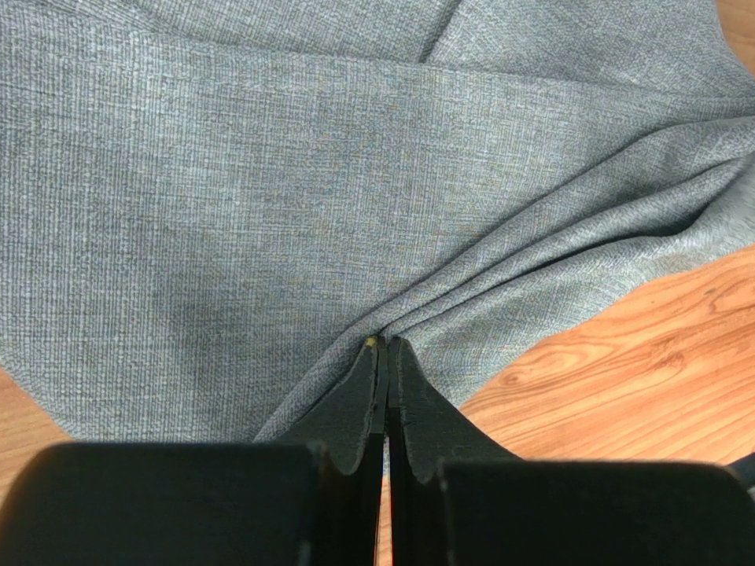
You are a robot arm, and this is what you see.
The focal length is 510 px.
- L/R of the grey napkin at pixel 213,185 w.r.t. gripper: Left.
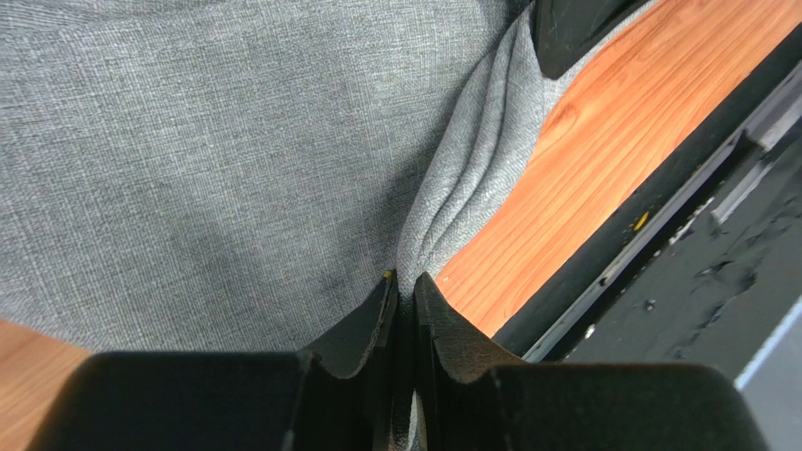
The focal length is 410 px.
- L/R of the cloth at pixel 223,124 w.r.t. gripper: Left.
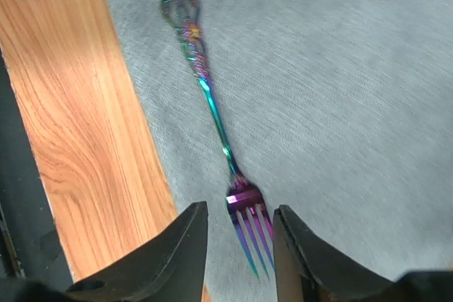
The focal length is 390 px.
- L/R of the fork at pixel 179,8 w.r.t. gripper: Left.
